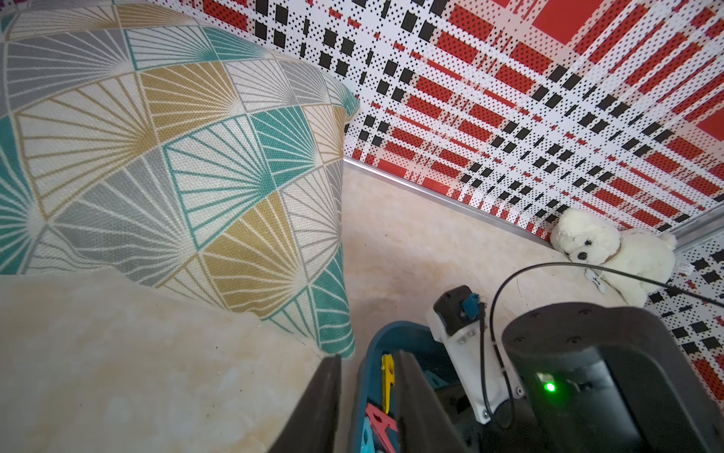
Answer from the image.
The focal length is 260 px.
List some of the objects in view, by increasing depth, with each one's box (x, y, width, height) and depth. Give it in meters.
patterned cushion: [0, 1, 358, 355], 0.182 m
red plastic tool: [365, 402, 32, 51], 0.269 m
blue plastic bin: [347, 321, 112, 132], 0.304 m
yellow plastic tool: [382, 354, 13, 60], 0.305 m
white teddy bear: [551, 209, 125, 98], 0.588 m

